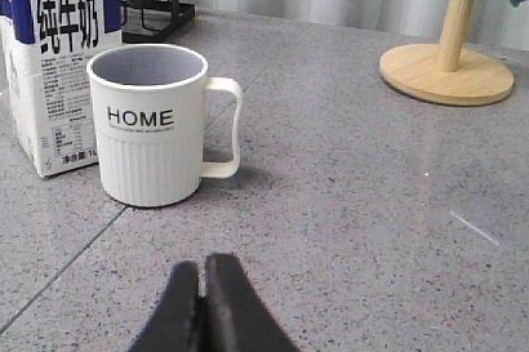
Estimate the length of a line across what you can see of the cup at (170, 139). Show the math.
Actual span: about 11.5 cm
Endpoints: (159, 44), (178, 201)
Apparent span = sqrt((178 - 159)^2 + (201 - 44)^2) = 158 px
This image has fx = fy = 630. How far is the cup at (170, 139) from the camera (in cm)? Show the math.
Depth = focal length * actual span / apparent span = 630 * 11.5 / 158 = 45.9 cm
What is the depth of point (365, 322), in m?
0.36
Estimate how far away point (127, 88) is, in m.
0.40
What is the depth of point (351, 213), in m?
0.45
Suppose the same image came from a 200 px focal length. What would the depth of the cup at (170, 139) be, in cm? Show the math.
Depth = focal length * actual span / apparent span = 200 * 11.5 / 158 = 14.6 cm
